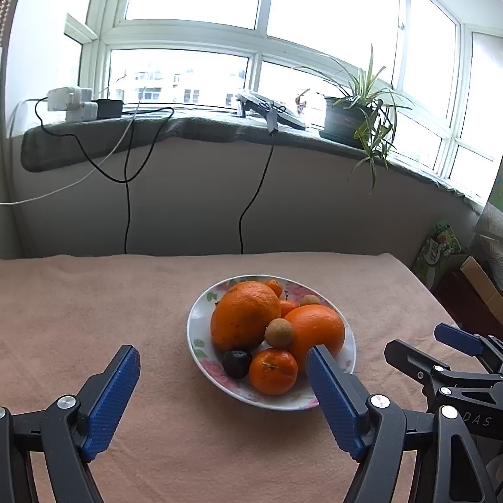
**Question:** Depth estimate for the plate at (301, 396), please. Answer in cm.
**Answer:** Around 21.0cm

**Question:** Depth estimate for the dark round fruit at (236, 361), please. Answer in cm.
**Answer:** Around 21.8cm

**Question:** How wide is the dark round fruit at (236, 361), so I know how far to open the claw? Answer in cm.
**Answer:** Around 2.3cm

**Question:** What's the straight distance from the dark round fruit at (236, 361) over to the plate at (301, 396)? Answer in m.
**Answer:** Around 0.067m

